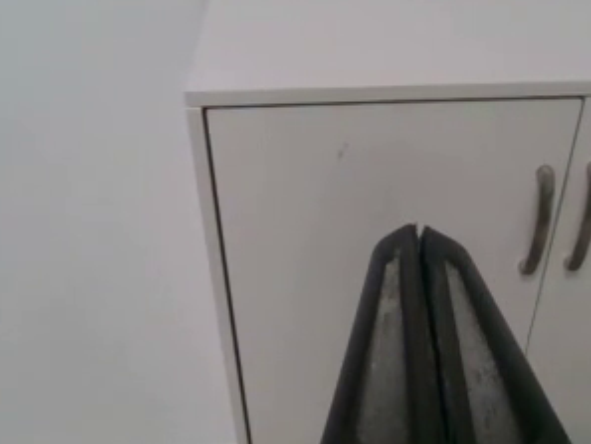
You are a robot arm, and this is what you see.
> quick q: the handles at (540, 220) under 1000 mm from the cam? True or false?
true
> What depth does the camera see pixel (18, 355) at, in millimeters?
Roughly 915 mm from the viewpoint.
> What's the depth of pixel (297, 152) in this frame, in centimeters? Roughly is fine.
Depth: 44 cm.
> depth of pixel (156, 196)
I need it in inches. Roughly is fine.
It's about 31 in away.
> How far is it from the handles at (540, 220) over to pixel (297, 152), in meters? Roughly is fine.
It comes to 0.19 m.
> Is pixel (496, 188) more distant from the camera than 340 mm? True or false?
true
